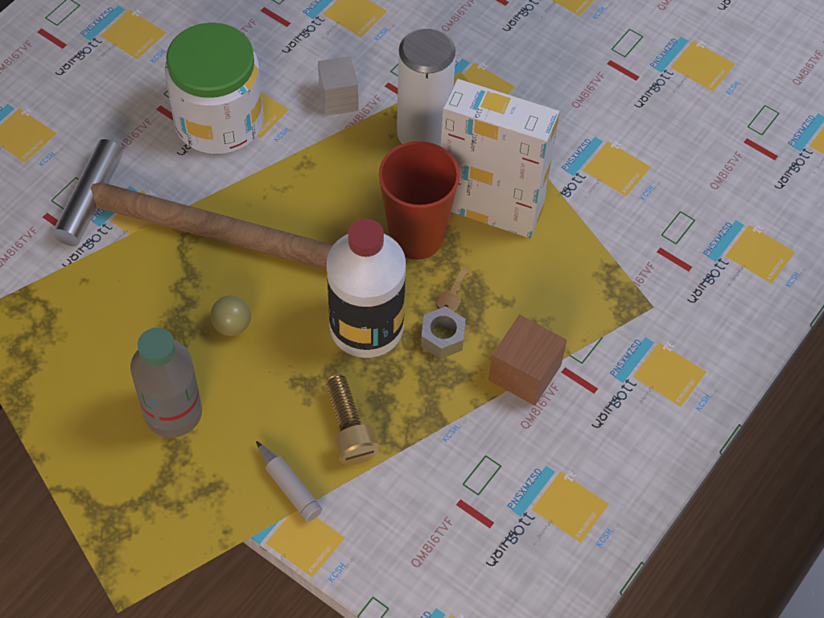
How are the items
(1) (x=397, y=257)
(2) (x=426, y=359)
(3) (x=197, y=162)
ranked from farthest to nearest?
(3) (x=197, y=162) > (2) (x=426, y=359) > (1) (x=397, y=257)

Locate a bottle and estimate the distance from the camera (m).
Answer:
(366, 290), 1.309 m

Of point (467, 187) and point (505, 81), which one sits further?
point (505, 81)

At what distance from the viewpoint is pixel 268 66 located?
1.57 meters

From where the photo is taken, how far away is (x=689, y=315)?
1.44 m

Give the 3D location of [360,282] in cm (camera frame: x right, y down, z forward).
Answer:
(-4.4, -2.3, 130.5)

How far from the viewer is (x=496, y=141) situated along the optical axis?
1.36 meters

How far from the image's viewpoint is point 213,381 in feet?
4.56

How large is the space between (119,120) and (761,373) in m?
0.68

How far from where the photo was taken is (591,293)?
1.45 m

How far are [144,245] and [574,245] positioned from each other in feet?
1.35

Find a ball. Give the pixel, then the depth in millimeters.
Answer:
(230,315), 1384 millimeters

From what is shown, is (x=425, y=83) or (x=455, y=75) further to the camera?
(x=455, y=75)

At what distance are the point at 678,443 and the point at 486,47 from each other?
1.573ft

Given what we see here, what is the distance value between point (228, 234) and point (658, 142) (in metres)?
0.44

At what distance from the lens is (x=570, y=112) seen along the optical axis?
61.14 inches

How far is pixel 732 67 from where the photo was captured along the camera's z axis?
158.7cm

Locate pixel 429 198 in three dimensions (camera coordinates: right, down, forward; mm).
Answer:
(16, -105, 1456)

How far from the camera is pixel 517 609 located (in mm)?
1288
